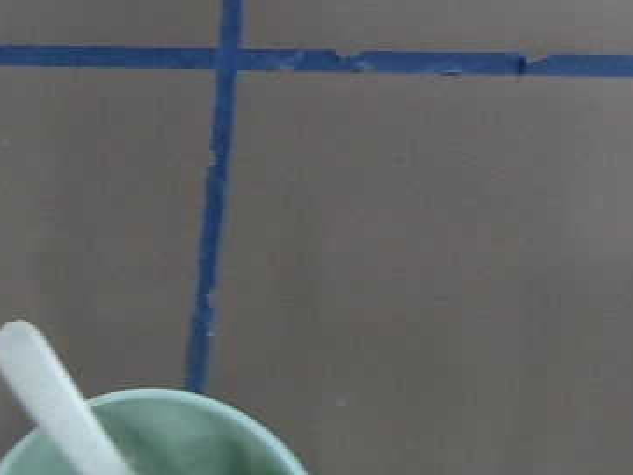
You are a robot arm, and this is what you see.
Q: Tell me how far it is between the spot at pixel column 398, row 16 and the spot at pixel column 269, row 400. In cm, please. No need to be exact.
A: 17 centimeters
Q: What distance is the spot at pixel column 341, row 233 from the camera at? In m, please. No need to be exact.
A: 0.35 meters
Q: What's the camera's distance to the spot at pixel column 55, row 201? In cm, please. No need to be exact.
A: 37 centimeters
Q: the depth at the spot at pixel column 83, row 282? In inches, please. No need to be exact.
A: 14 inches
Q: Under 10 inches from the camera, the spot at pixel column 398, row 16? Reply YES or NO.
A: NO
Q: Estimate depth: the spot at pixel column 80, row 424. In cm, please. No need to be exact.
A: 29 centimeters
